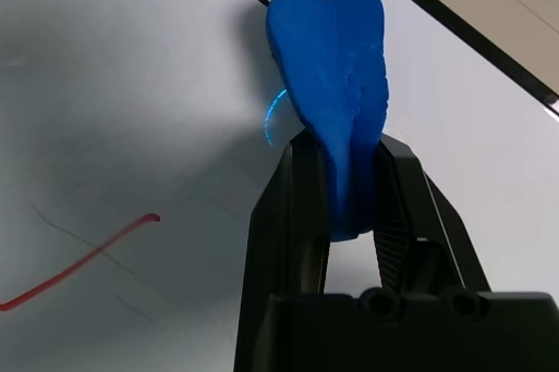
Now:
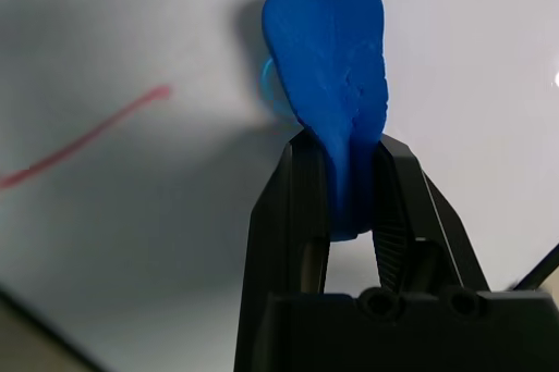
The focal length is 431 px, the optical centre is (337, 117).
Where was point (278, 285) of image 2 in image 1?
on the gripper
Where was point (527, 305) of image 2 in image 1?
on the gripper
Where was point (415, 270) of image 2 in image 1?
on the gripper
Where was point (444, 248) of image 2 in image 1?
on the gripper
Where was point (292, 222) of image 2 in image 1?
on the gripper
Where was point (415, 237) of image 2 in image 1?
on the gripper
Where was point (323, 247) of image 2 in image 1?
on the gripper
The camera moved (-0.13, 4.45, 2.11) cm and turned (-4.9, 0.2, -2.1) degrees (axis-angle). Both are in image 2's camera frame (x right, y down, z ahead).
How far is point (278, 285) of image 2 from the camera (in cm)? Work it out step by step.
Match in image 1: it moves with the camera, so can't triangulate
Depth: about 7.7 cm
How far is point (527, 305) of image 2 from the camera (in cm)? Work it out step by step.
Match in image 1: it moves with the camera, so can't triangulate
Depth: about 6.8 cm
